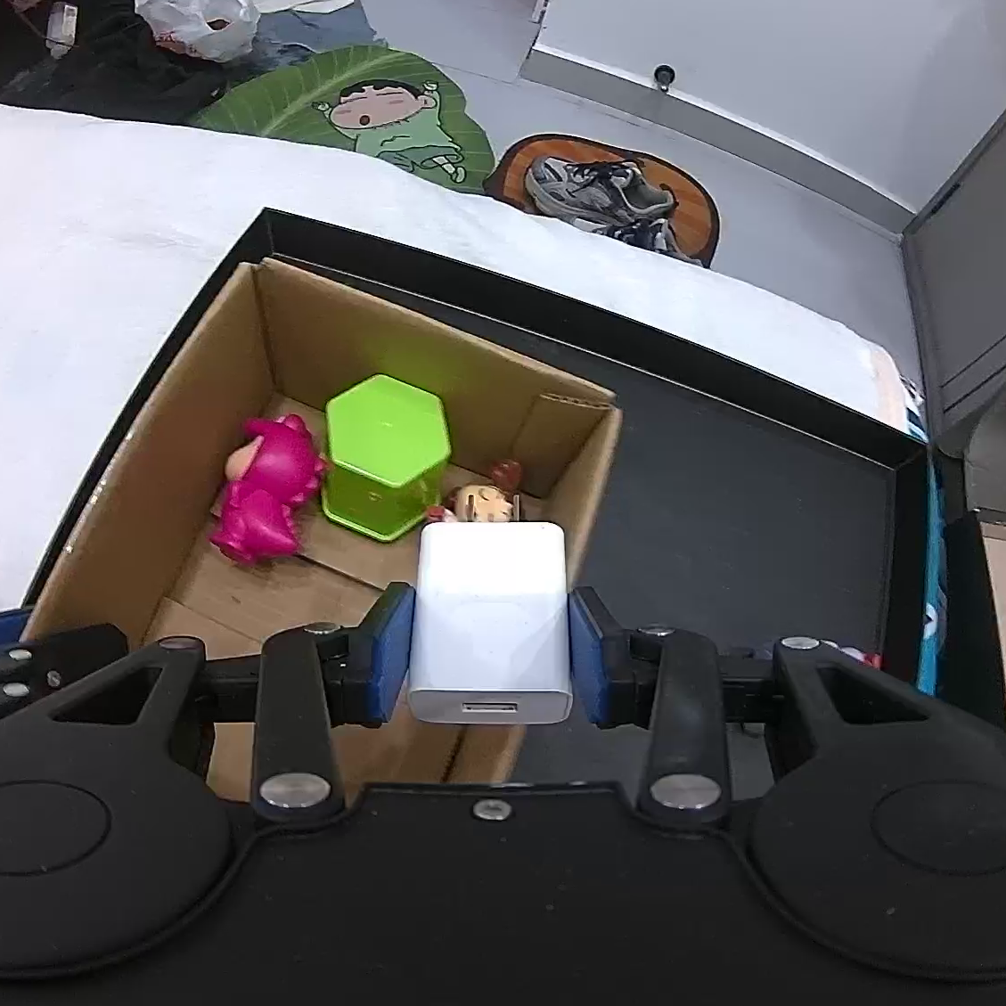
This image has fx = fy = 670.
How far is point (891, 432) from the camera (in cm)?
34.5
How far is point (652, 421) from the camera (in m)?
0.358
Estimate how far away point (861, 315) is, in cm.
114.9
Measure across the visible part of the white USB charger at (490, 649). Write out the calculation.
Actual size ≈ 4.5 cm
Opposite edges: (489, 724), (493, 522)
Apparent size = √((493 - 489)² + (724 - 522)²) = 202 px
